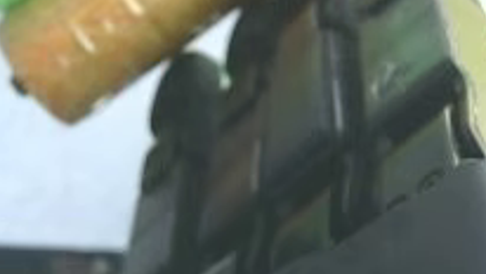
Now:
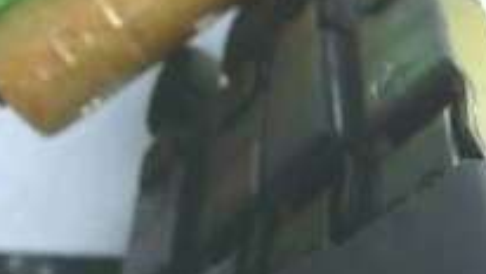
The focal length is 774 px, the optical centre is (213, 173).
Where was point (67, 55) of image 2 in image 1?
[87, 43]
